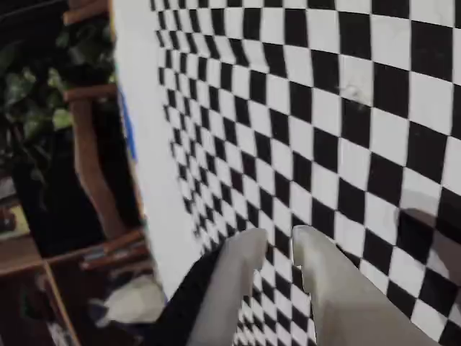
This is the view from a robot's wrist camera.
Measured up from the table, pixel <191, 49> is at 0.0 centimeters.
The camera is 13.0 centimeters above the table.
